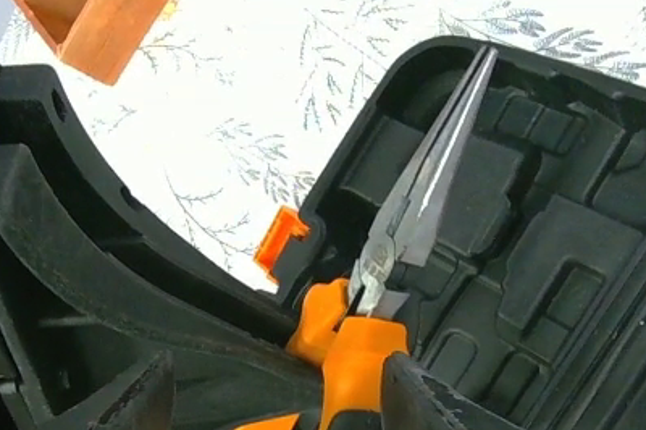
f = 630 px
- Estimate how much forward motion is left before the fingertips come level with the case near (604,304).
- about 0.058 meters
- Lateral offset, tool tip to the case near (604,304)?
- right by 0.117 meters
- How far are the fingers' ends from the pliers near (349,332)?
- about 0.027 meters
